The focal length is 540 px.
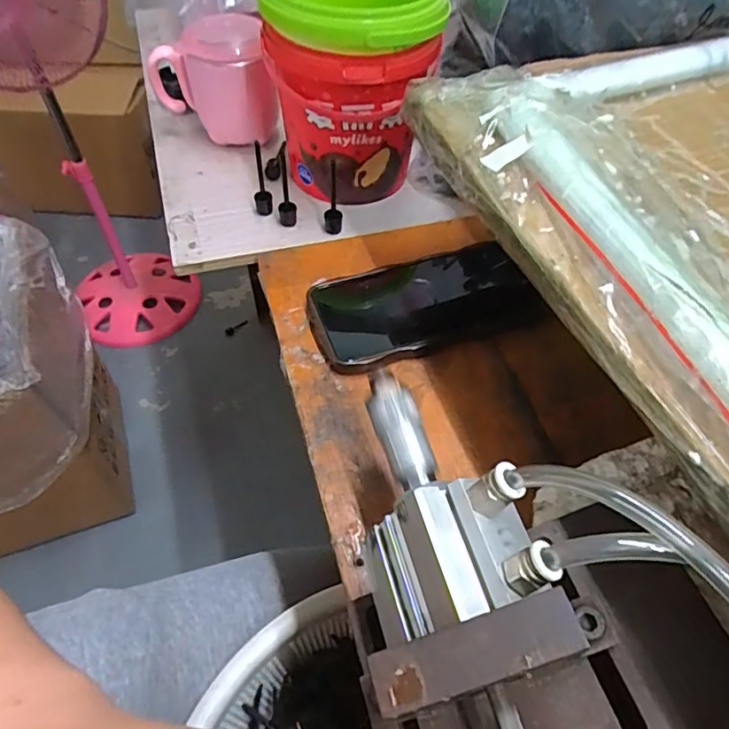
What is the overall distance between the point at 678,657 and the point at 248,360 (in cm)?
108.7

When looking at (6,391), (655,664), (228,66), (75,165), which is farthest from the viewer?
(75,165)

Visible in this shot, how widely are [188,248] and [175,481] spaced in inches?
30.22

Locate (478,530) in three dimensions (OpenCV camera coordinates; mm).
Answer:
(44, 64, 208)

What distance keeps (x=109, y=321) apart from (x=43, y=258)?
0.512 metres

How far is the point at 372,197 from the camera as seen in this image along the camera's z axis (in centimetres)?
47.5

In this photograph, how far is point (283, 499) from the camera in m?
1.065

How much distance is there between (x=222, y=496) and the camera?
107.4 centimetres

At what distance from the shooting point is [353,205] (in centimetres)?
47.5

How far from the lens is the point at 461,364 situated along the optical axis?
0.369 m

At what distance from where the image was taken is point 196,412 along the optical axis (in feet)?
3.845

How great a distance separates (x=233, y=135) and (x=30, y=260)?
0.436 meters

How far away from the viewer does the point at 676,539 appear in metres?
0.181

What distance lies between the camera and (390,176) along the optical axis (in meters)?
0.464

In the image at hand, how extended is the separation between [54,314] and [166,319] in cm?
51.8

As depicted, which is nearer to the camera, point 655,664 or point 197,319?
point 655,664

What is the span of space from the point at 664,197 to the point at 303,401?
23.0 cm

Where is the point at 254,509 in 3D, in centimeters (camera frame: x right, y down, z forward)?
(-21.4, 28.3, 105.6)

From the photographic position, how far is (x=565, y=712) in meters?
0.217

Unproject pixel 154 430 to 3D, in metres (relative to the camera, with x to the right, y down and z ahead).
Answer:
(-0.445, 0.139, 1.153)

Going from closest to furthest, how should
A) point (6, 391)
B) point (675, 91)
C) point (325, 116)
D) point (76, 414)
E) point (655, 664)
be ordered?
point (655, 664) → point (675, 91) → point (325, 116) → point (6, 391) → point (76, 414)

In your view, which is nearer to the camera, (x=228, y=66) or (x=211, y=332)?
(x=228, y=66)
